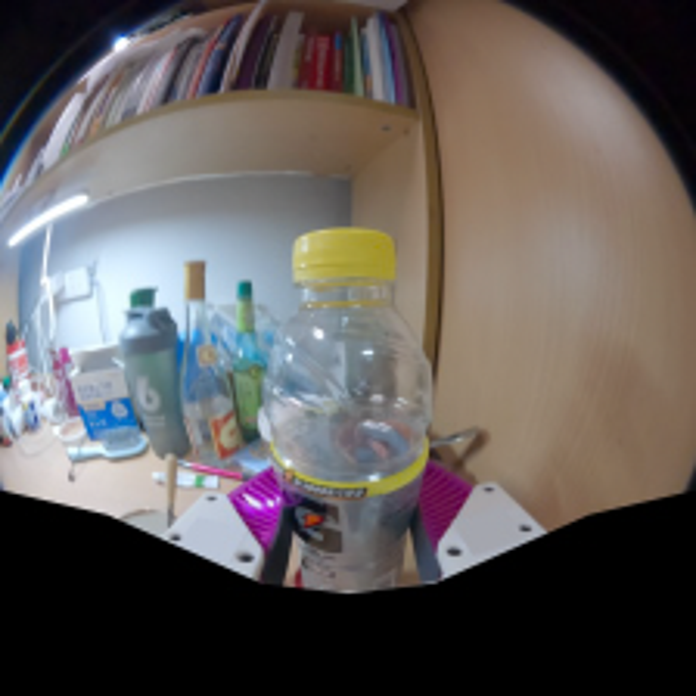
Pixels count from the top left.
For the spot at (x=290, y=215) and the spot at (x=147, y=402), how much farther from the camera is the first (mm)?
approximately 270 mm

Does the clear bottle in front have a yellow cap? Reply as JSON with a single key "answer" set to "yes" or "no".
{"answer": "yes"}

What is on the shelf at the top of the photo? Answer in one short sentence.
A row of books is standing on the shelf.

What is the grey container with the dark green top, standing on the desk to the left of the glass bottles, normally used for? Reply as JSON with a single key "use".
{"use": "holding and mixing drinks"}

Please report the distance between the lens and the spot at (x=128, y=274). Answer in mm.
approximately 468 mm

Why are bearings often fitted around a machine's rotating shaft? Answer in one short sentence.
Bearings support the shaft and let it turn smoothly with less friction.

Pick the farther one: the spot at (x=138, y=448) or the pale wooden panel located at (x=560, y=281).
the spot at (x=138, y=448)

